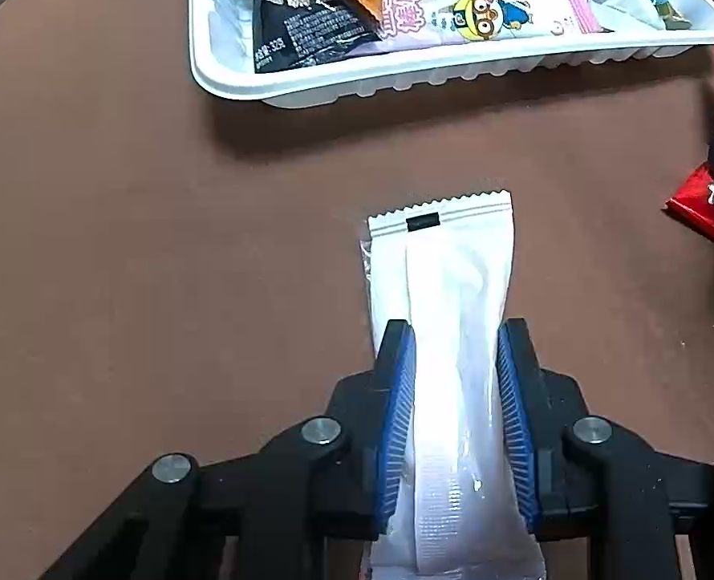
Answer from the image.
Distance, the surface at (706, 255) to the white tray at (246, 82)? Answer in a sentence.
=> It's about 176 mm.
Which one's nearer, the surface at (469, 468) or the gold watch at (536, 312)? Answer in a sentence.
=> The camera can't see the gold watch from here.
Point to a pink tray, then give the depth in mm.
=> I can't answer that: there isn't a pink tray in the photo.
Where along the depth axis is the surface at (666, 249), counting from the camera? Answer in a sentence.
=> Its depth is about 154 mm.
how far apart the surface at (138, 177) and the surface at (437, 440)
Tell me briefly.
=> Approximately 131 mm.
